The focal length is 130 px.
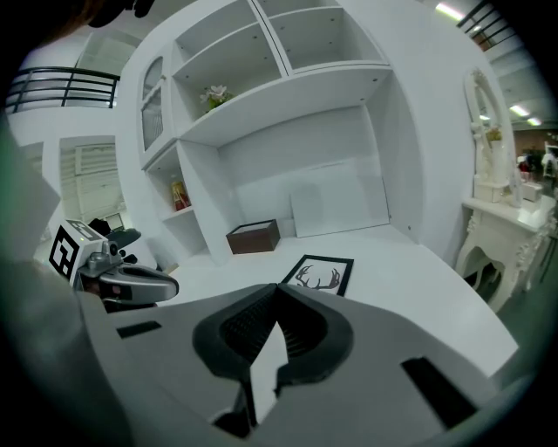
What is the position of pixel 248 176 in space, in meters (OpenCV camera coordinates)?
(-0.152, -0.213, 0.601)

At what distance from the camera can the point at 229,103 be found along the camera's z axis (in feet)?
0.925

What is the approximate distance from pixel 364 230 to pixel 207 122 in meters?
0.686

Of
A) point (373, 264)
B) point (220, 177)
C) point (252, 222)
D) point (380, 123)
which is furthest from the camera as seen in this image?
point (252, 222)

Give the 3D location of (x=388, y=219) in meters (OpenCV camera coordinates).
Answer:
(0.451, -0.008, 0.460)

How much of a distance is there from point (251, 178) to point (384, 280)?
61.6 centimetres

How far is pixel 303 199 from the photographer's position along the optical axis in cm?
55.4

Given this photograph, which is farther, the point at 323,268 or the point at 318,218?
the point at 318,218

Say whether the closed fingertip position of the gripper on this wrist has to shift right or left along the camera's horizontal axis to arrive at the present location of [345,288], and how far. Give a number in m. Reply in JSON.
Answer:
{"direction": "right", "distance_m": 0.146}

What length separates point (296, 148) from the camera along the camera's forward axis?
1.682 feet

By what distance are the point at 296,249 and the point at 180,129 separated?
0.624 metres

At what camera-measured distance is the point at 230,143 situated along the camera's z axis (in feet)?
1.845

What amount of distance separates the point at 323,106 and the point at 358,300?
2.042 feet

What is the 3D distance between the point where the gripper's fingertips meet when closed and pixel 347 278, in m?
0.242

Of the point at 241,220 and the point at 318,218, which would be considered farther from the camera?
the point at 241,220

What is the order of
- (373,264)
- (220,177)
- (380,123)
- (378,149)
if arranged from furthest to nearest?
(220,177) > (378,149) > (380,123) > (373,264)

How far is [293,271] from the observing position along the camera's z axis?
350mm

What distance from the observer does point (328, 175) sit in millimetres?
516

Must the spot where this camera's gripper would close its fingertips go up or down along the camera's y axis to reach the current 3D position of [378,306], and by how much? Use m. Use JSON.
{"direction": "down", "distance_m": 0.105}

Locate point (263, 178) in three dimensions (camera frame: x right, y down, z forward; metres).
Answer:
(-0.074, -0.197, 0.585)

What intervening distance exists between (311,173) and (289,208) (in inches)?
7.10

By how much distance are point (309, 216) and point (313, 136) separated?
1.097 ft

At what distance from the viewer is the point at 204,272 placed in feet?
1.519

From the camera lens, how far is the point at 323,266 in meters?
0.335

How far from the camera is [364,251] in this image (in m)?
0.360

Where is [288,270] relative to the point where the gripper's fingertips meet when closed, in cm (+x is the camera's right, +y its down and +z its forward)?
(3.1, 9.1, 27.2)
